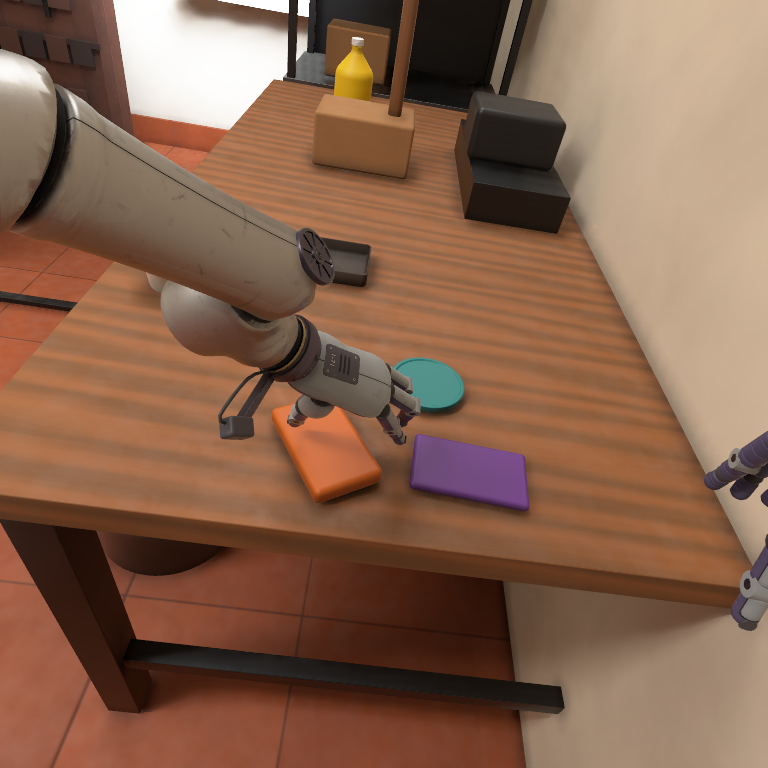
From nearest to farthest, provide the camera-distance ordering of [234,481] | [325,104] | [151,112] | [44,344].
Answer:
1. [234,481]
2. [44,344]
3. [325,104]
4. [151,112]

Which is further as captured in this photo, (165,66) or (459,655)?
(165,66)

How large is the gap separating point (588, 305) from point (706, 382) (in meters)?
0.325

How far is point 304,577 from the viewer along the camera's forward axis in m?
1.461

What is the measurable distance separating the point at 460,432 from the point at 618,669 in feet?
1.724

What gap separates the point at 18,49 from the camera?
9.529ft

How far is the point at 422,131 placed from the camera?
5.728 ft

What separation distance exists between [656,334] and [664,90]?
0.487 meters

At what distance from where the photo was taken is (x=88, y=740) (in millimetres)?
1124

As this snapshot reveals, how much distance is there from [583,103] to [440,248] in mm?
691

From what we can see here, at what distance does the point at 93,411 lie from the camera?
0.675 meters

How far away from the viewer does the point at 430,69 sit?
2.540 meters

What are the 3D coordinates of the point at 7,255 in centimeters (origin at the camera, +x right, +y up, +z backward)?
(-166.7, 56.9, -236.8)

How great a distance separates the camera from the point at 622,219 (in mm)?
1118

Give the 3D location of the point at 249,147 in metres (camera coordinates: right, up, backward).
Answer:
(-0.357, 0.627, -1.418)

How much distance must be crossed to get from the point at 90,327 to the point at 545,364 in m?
0.713

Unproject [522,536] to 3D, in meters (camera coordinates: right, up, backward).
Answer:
(0.163, -0.180, -0.630)

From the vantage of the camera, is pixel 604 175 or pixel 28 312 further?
pixel 28 312

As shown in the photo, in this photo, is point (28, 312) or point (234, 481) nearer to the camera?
point (234, 481)

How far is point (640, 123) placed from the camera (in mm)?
1099

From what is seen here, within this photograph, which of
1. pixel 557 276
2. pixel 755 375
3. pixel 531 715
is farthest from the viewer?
pixel 531 715

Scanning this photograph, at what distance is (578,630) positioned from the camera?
1054 millimetres

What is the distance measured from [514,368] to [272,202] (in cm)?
67.9
